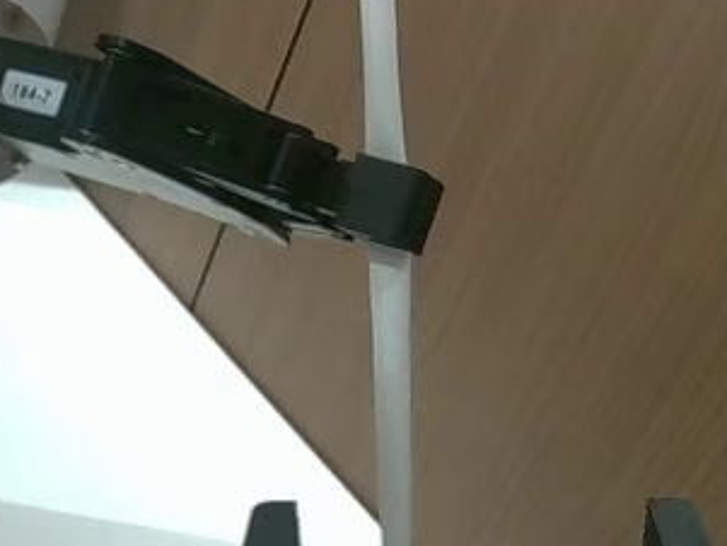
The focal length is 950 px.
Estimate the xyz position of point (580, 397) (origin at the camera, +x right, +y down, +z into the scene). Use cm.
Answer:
(11.8, 6.8, 50.6)

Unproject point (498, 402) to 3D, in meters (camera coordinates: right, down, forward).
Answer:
(0.079, 0.076, 0.546)

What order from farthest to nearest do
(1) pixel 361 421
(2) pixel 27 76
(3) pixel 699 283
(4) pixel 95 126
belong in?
(1) pixel 361 421 → (3) pixel 699 283 → (2) pixel 27 76 → (4) pixel 95 126

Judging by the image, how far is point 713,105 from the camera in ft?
1.516

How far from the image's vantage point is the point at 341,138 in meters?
0.660

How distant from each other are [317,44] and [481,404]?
288 millimetres

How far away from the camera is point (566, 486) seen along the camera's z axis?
509 millimetres

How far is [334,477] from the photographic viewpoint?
63.7 centimetres

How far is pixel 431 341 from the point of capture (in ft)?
1.928

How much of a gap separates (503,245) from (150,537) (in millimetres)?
255

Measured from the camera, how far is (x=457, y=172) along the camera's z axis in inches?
22.83

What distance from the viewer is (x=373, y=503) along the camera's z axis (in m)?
0.615

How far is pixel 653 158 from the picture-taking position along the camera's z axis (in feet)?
1.590

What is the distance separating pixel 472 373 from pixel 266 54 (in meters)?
0.307

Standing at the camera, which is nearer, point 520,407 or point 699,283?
point 699,283

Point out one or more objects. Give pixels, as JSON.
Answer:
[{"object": "straw", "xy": [390, 385]}]

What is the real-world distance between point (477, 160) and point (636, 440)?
0.193m

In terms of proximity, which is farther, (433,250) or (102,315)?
(102,315)
